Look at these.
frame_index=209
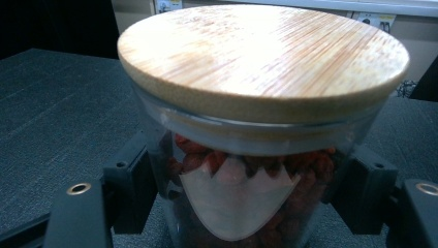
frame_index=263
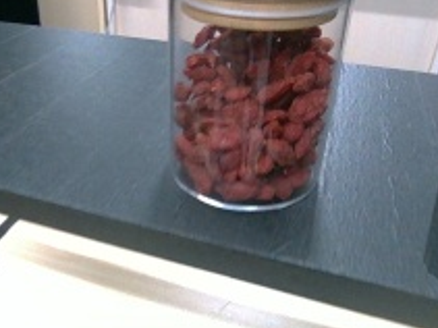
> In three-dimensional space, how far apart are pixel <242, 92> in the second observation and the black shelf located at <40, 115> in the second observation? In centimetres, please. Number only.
12.4
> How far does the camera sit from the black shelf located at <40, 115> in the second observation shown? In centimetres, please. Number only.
22.7
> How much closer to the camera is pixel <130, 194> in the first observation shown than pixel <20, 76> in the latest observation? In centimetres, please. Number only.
19.6
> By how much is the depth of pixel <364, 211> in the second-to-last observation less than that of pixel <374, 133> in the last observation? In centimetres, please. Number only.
16.0
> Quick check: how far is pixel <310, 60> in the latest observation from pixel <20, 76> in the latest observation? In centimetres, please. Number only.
19.3
